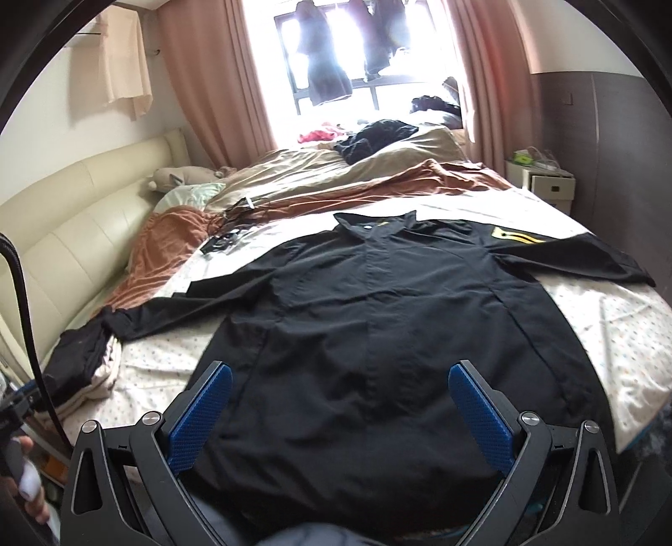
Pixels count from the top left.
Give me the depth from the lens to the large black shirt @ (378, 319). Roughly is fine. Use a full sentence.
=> The distance between the lens and the large black shirt @ (378, 319) is 37 centimeters.
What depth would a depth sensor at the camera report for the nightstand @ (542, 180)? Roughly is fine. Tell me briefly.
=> The nightstand @ (542, 180) sits 105 centimeters from the camera.
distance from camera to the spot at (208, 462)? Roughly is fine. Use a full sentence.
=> Measured from the camera, the spot at (208, 462) is 22 centimeters away.
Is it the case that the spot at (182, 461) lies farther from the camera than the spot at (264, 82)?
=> No.
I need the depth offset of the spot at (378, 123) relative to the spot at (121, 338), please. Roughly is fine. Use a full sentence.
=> Along the depth axis, the spot at (378, 123) lies beyond the spot at (121, 338) by 74 centimeters.
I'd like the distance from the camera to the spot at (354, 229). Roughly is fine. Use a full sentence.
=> Along the camera's viewing axis, the spot at (354, 229) is 65 centimeters out.
